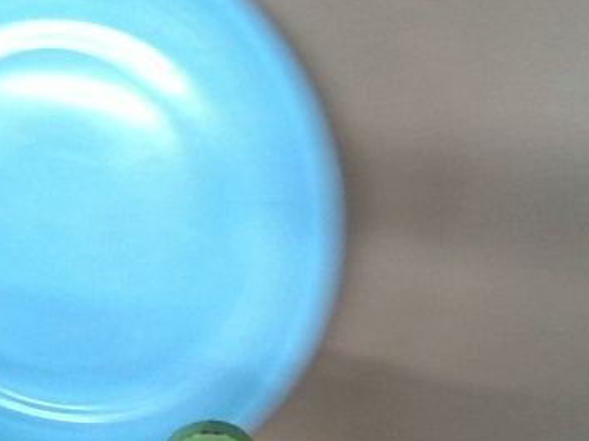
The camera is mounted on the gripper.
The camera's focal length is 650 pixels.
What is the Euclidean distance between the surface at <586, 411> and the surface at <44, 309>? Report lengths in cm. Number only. 20.4
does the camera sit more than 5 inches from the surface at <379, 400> Yes
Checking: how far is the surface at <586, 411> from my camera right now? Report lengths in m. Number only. 0.242
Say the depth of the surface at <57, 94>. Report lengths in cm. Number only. 22.1
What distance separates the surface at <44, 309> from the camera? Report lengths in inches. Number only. 9.3
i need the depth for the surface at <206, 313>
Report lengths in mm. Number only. 233
